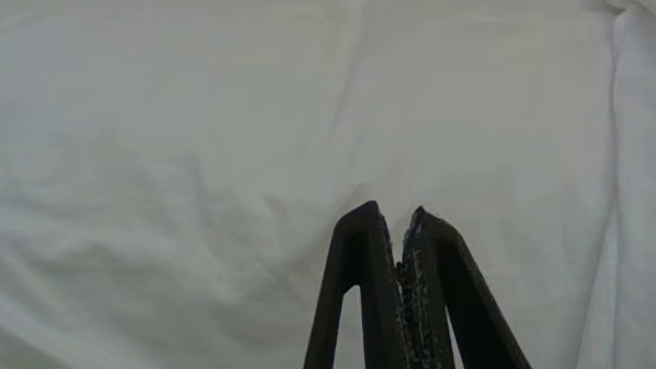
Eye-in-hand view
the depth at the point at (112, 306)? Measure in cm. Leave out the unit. 43
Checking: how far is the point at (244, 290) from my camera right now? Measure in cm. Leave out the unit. 42
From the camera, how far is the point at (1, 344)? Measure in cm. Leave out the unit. 43
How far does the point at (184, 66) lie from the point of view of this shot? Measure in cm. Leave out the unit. 49
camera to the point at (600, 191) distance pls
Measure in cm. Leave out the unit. 40
